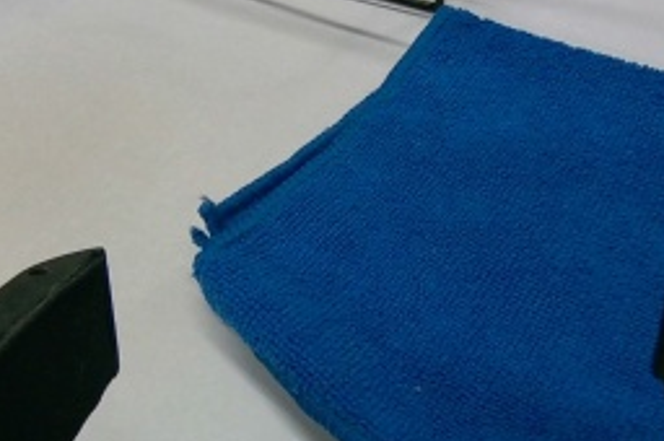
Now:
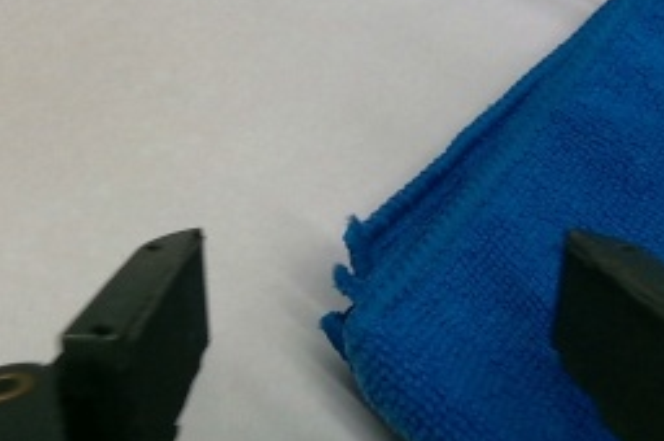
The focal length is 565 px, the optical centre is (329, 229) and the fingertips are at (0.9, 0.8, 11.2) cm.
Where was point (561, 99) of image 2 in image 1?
[367, 113]
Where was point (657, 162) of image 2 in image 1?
[431, 143]
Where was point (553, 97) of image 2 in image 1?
[363, 113]
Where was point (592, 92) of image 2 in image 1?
[390, 106]
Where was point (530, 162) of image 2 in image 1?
[343, 156]
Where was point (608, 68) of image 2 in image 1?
[402, 89]
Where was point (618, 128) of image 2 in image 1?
[405, 126]
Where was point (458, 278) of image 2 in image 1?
[277, 229]
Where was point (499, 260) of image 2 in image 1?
[308, 217]
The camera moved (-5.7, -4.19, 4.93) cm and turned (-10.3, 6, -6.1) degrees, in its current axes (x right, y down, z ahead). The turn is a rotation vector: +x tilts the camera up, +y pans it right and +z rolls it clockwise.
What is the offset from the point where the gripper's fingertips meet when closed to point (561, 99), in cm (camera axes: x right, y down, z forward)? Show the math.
In image 1: (367, 113)
Lens distortion: small
With the camera's turn undone = (367, 113) rotated by (10.3, -6, 6.1) degrees = (327, 4)
Disparity in x = 327 - 561 = -234 px
Pixels from centre = 327 - 329 = -2 px
Depth = (focal length * move right - pixels from centre * move ahead) / disparity = (565 * (-5.7) - (-2) * 4.93) / (-234) = (-3220.5 - (-9.86)) / (-234) = -3210.64 / (-234) = 13.7 cm
Right of the camera = (x - centre x) * depth / focal length = (561 - 329) * 13.7 / 565 = 5.6 cm
Down from the camera = (y - centre y) * depth / focal length = (99 - 229) * 13.7 / 565 = -3.2 cm
Offset = (right, down, depth) - fingertips = (5.6, -3.2, 13.7) - (0.9, 0.8, 11.2) = (4.7, -4.0, 2.5) cm
Between the fingers? no
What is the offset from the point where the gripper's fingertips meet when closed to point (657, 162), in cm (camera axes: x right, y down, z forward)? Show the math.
In image 1: (431, 143)
Lens distortion: small
With the camera's turn undone = (431, 143) rotated by (10.3, -6, 6.1) degrees = (388, 46)
Disparity in x = 388 - 657 = -269 px
Pixels from centre = 388 - 329 = 59 px
Depth = (focal length * move right - pixels from centre * move ahead) / disparity = (565 * (-5.7) - 59 * 4.93) / (-269) = (-3220.5 - 290.87) / (-269) = -3511.37 / (-269) = 13.1 cm
Right of the camera = (x - centre x) * depth / focal length = (657 - 329) * 13.1 / 565 = 7.6 cm
Down from the camera = (y - centre y) * depth / focal length = (162 - 229) * 13.1 / 565 = -1.6 cm
Offset = (right, down, depth) - fingertips = (7.6, -1.6, 13.1) - (0.9, 0.8, 11.2) = (6.7, -2.4, 1.9) cm
Between the fingers? no
